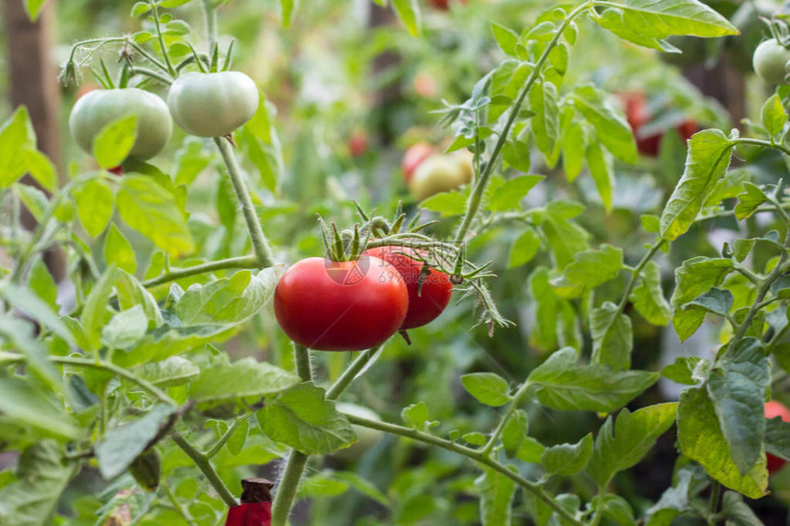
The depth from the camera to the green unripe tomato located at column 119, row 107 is 626 mm.
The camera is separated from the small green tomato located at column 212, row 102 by 628 mm.
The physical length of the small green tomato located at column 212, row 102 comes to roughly 50 mm.
